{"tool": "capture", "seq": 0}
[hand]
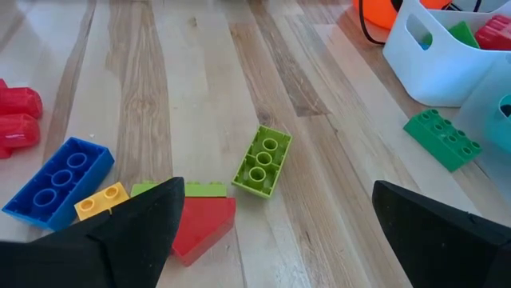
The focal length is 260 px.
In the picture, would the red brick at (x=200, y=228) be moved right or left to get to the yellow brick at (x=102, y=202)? left
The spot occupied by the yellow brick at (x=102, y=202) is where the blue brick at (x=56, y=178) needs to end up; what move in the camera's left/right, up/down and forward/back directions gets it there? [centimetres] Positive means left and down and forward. -3.8, 1.6, -0.8
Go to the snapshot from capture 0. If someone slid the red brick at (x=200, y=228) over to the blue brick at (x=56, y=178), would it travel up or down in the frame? up
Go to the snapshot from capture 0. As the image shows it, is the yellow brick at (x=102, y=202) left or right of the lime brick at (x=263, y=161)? left
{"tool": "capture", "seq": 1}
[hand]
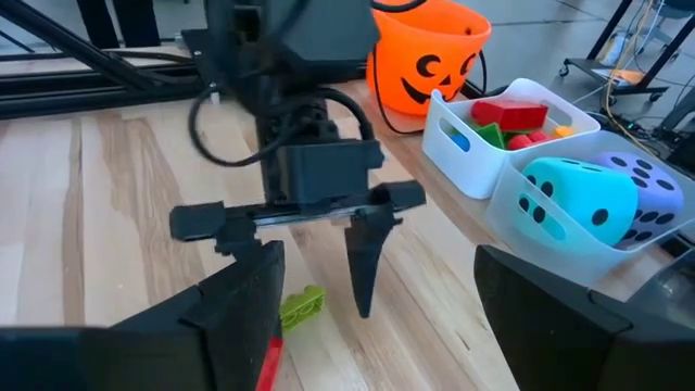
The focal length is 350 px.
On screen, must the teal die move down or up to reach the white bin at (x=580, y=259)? down
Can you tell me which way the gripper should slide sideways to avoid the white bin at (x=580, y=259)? left
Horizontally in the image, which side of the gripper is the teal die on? right
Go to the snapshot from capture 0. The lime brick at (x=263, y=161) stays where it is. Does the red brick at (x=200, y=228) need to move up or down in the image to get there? up
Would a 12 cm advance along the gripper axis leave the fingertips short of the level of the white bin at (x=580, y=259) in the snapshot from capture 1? Yes
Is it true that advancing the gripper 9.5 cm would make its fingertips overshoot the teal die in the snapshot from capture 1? No
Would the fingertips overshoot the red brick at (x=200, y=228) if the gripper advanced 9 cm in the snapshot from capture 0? Yes
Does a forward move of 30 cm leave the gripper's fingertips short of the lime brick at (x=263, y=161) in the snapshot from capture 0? No
